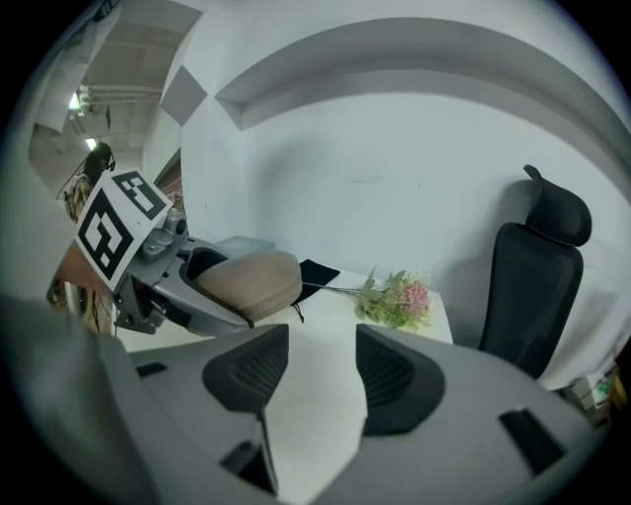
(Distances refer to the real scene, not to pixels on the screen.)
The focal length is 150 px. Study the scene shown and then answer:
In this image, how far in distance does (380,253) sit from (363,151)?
0.321 meters

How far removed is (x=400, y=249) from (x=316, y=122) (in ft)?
1.637

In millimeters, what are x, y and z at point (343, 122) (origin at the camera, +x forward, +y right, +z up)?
(378, 79, 396)

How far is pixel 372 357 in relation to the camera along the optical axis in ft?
0.277

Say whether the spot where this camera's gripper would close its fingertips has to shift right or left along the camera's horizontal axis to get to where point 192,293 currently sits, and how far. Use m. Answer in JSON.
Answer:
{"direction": "left", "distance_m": 0.098}

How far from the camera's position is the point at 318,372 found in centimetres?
18.9

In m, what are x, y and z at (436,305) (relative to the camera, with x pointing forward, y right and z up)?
(0.300, 0.293, -0.138)

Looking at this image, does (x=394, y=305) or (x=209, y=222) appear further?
(x=209, y=222)

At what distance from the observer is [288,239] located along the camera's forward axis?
619 mm

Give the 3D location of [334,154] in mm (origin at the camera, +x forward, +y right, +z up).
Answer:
(427, 53, 305)

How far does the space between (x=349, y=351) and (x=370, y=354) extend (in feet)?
0.557

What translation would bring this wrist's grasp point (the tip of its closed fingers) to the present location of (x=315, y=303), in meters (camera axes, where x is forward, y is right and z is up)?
(0.232, 0.000, -0.074)

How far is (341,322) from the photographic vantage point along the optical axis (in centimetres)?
28.6

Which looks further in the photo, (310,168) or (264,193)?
(264,193)

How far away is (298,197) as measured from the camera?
537 millimetres

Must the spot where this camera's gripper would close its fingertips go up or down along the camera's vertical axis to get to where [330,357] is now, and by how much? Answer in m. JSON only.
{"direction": "down", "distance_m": 0.124}

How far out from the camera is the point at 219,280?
135 mm

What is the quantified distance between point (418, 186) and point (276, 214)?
0.526 meters

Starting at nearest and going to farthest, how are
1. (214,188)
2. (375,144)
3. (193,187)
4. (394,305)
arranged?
(394,305), (375,144), (193,187), (214,188)

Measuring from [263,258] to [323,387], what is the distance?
0.648ft

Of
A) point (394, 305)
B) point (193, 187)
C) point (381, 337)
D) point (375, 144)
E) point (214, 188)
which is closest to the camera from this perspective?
point (381, 337)

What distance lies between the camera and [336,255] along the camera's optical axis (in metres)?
0.533

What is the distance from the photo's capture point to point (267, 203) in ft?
2.026

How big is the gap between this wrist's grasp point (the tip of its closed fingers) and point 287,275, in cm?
5.6

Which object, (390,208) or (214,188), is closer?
(390,208)

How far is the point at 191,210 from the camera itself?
1.614 ft

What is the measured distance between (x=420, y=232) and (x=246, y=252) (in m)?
0.539
